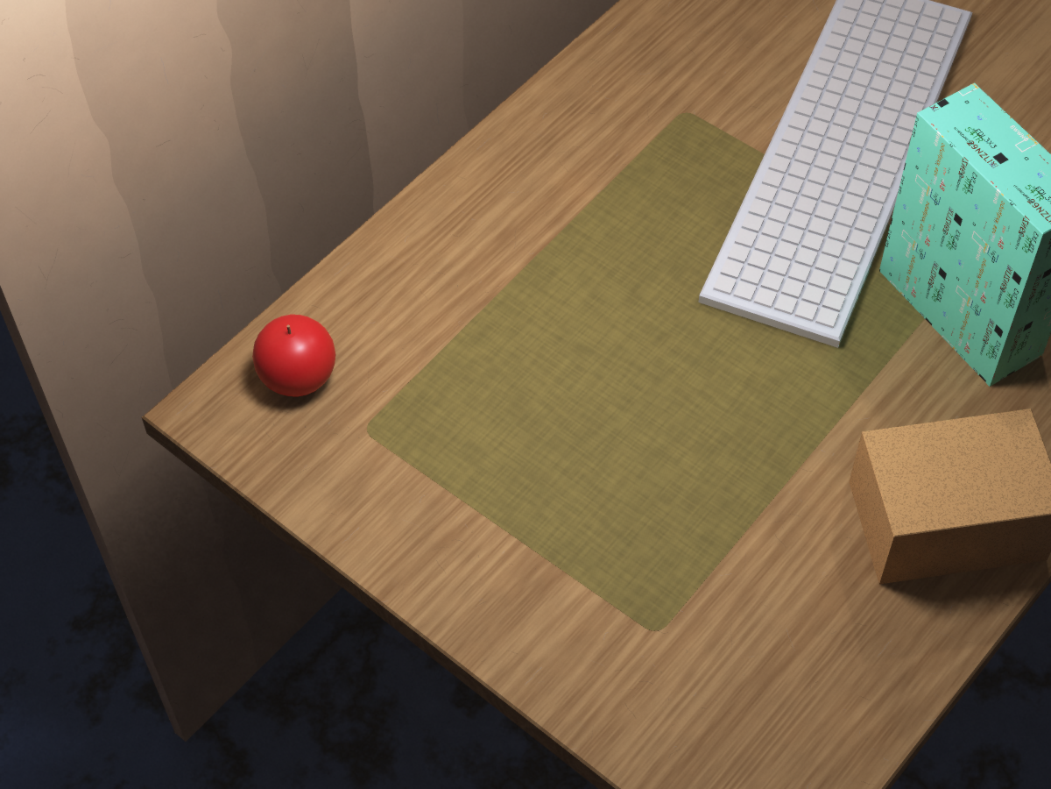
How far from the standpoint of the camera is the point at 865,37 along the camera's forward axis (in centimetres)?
180.5

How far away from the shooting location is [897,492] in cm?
144.4

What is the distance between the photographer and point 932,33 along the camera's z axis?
181.1cm

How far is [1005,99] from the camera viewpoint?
1781 millimetres

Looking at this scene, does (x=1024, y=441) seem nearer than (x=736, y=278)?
Yes

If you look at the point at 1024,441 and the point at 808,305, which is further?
the point at 808,305

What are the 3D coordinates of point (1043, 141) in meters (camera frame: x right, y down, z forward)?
(0.491, -0.240, 1.750)

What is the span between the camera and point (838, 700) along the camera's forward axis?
1432mm

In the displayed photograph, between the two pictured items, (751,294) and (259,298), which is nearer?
(751,294)

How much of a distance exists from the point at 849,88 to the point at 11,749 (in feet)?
4.484

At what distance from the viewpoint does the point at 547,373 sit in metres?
1.606

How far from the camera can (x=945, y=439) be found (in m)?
1.471

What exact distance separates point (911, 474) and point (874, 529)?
5.7 cm

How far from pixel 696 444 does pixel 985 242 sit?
290 mm

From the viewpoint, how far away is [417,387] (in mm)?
1600

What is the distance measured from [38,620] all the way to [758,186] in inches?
49.66

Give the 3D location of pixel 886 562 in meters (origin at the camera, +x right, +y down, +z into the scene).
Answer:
(0.285, 0.132, 1.457)

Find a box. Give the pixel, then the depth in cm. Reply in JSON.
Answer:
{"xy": [954, 495], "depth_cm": 144.2}
